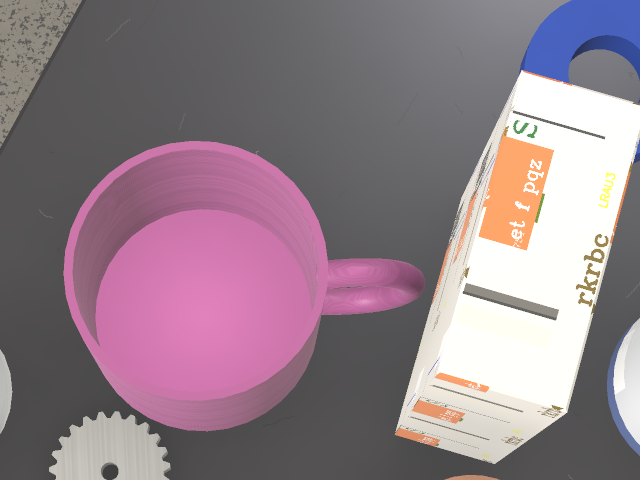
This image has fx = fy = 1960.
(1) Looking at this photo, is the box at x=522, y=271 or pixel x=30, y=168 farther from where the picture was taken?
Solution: pixel x=30, y=168
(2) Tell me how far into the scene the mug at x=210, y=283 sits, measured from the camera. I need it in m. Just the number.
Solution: 0.759
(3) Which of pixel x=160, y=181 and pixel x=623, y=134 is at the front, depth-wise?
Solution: pixel x=623, y=134
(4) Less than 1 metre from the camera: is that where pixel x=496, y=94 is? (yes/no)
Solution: yes
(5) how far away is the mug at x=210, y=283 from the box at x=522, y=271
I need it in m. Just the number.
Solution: 0.203
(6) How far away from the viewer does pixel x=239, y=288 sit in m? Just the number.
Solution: 0.759
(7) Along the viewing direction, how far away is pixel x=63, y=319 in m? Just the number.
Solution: 0.759
